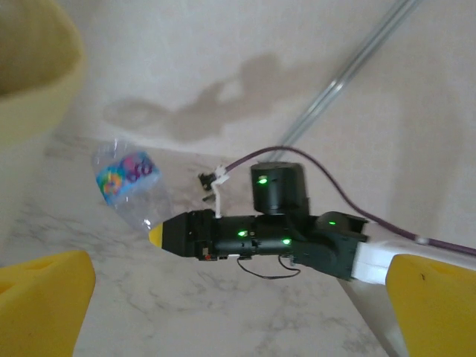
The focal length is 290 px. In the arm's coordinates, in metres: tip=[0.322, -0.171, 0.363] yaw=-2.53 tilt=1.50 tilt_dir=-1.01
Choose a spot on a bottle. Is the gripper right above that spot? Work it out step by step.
Bottle: pixel (126, 178)
Spot straight below the gripper: below the picture
Error right in the picture ≈ -0.051 m
Error up in the picture ≈ 0.301 m
Picture right, in the arm's axes = (cos(yaw), sin(yaw)) = (cos(-2.53), sin(-2.53)) = (-0.819, -0.574)
Picture up, in the arm's axes = (-sin(yaw), cos(yaw)) = (0.574, -0.819)
Move = error right × picture right + error up × picture up = -0.051 × (-0.819, -0.574) + 0.301 × (0.574, -0.819) = (0.215, -0.217) m
New position = tip + move = (0.322, -0.171) + (0.215, -0.217) = (0.537, -0.388) m
Length of the move = √(0.215² + (-0.217)²) = 0.305 m
Lined up (within 0.02 m)? 0.305 ≥ 0.02, so no
